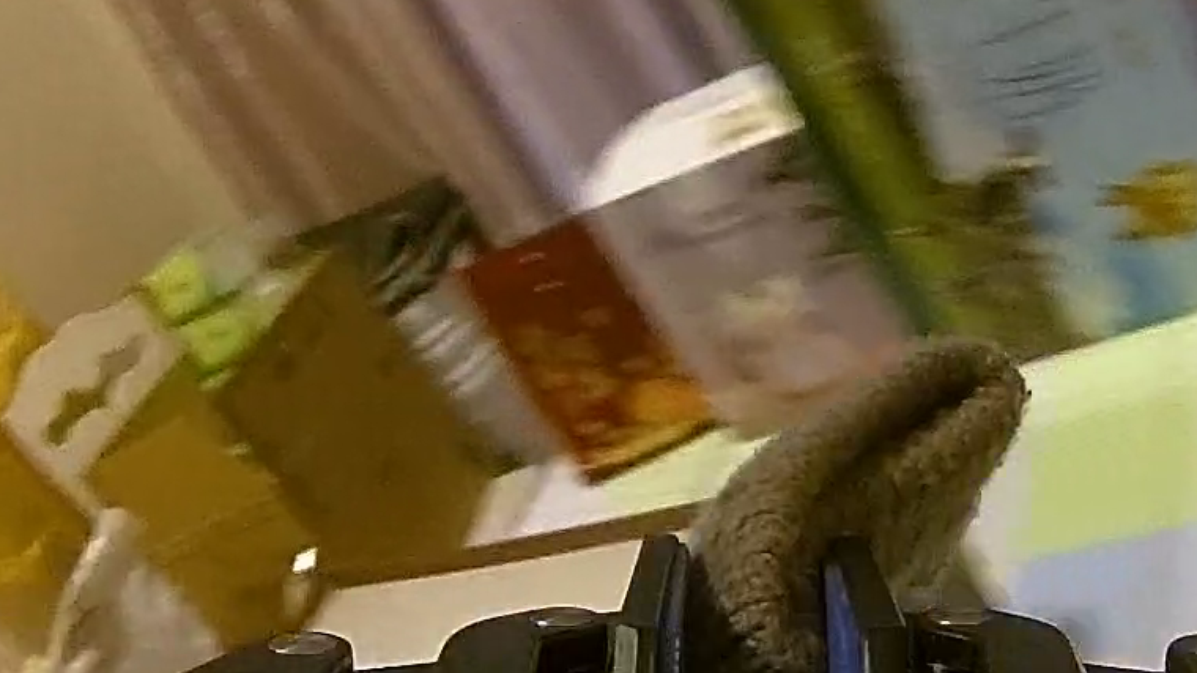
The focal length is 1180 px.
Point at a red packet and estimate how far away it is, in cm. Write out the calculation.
Pixel: (592, 361)
Edges: (511, 245), (656, 454)
Apparent size = √((656 − 511)² + (454 − 245)²) = 254 px
Physical size ≈ 16.5 cm
Depth = focal length × physical size ÷ apparent size = 1180 × 16.5 ÷ 254 = 76.7 cm
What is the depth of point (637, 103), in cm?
168.0
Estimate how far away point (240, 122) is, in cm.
181.8
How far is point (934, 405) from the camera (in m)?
0.135
